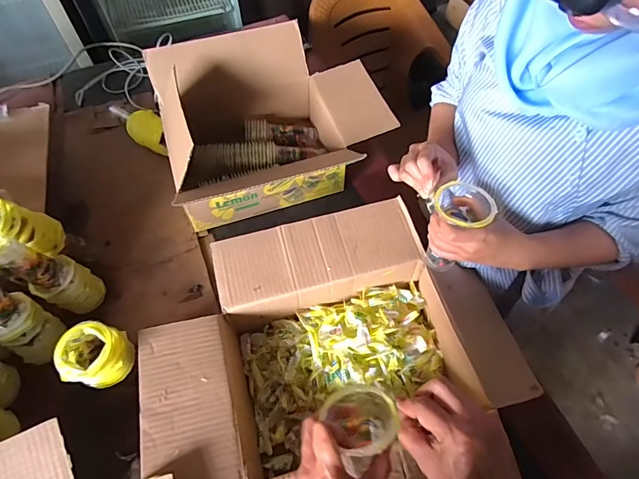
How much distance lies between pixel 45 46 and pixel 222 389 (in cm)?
114.5

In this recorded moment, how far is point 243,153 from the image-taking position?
895mm

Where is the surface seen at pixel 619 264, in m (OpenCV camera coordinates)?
(0.417, 0.035, 0.582)

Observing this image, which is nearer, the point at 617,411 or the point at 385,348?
the point at 385,348

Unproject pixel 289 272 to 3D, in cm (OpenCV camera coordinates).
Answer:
(-4.8, 5.2, 66.3)

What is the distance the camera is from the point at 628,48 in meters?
0.38

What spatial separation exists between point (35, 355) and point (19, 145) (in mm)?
429

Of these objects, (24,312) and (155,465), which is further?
(24,312)

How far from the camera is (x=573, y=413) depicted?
1.32m

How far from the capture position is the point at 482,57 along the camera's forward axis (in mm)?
566

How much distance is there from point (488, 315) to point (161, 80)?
762 mm

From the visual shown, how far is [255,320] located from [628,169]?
0.55 m

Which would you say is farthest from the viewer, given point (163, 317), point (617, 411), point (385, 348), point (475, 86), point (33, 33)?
point (617, 411)

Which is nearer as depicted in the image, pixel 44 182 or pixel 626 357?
pixel 44 182

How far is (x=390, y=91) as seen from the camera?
1655 millimetres

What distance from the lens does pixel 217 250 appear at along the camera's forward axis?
674mm

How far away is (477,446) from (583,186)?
1.130ft

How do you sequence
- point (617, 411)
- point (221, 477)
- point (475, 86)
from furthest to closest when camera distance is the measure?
point (617, 411) → point (475, 86) → point (221, 477)

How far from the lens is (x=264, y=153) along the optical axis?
901 millimetres

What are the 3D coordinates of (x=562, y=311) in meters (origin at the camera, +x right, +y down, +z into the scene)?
(0.819, 0.242, 1.407)

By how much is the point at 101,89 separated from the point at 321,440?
3.650 ft

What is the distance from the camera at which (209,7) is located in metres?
1.39

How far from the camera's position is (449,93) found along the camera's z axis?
68.4 cm
